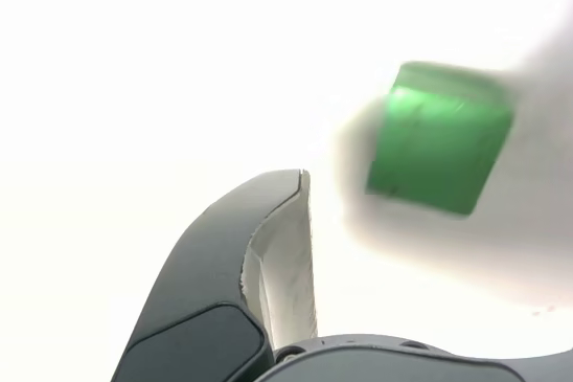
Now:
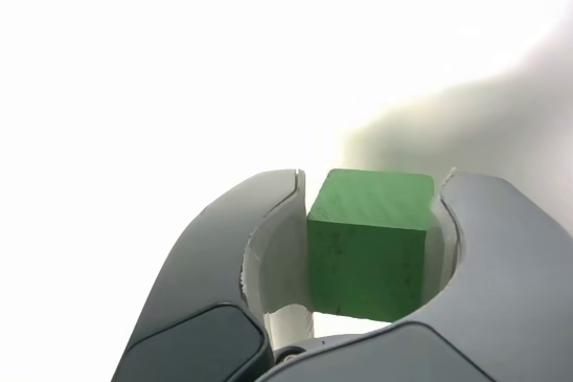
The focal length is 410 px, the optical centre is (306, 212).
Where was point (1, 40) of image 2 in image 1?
out of view
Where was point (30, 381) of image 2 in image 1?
[65, 375]
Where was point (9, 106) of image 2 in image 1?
[10, 86]
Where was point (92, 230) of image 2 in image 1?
[110, 221]
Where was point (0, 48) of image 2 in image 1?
out of view
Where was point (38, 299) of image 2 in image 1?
[63, 294]
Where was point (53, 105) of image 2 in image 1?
[55, 82]
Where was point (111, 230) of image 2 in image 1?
[130, 220]
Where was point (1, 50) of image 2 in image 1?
out of view
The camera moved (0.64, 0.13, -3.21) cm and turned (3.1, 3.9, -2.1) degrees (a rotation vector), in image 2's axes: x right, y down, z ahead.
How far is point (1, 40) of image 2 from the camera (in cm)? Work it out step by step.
Same point in image 1: out of view, so can't triangulate
Depth by eye ≈ 21.7 cm
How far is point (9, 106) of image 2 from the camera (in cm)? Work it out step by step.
Same point in image 1: (10, 86)
Lens distortion: small
Corrected for the turn = (10, 86) rotated by (-3.1, -3.9, 2.1) degrees = (-25, 92)
Shift in x = -25 - 9 = -34 px
Pixels from centre = -25 - 306 = -331 px
Depth = (focal length × move right - pixels from centre × move ahead) / shift = (410 × 0.64 - (-331) × (-3.21)) / (-34) = (262.4 - 1062.51) / (-34) = -800.11 / (-34) = 23.5 cm
